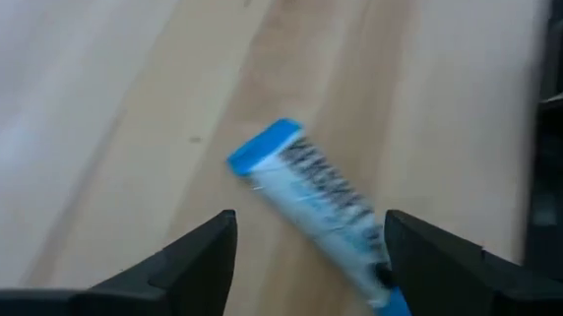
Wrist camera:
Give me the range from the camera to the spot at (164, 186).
13.5 cm
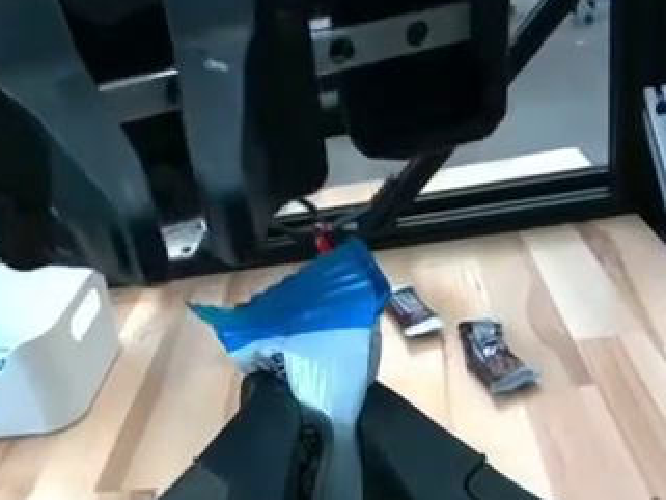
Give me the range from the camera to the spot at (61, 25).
12.8 cm
